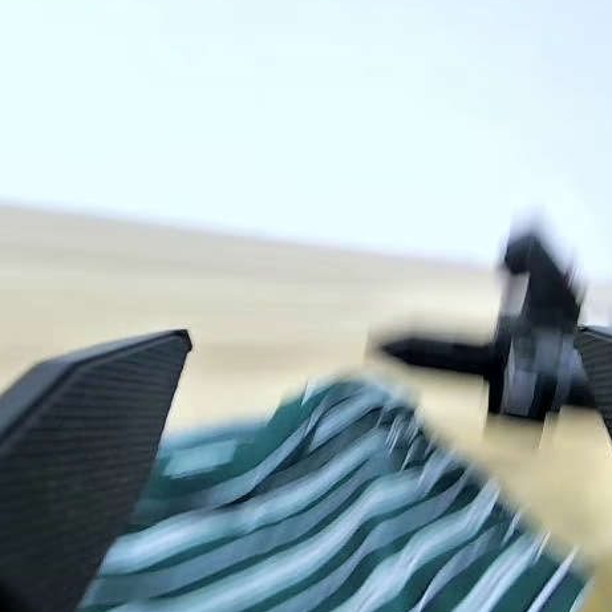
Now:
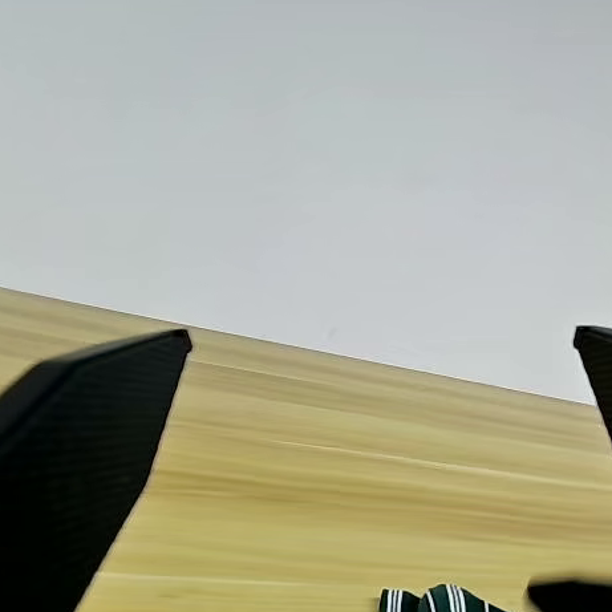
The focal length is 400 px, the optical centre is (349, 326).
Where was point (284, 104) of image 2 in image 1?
out of view
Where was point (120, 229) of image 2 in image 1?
out of view
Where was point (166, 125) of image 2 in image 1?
out of view
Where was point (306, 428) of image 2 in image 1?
[132, 293]
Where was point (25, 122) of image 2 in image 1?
out of view
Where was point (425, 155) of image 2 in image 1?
out of view
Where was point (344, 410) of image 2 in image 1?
[187, 276]
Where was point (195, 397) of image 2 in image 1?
out of view
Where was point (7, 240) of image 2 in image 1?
out of view
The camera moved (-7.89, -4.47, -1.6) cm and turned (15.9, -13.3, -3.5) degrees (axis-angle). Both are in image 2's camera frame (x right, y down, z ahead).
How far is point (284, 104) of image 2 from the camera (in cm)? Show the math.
In image 1: out of view, so can't triangulate
Estimated depth ≈ 60.9 cm
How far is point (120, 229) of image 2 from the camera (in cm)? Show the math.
In image 1: out of view, so can't triangulate
Estimated depth ≈ 60.7 cm
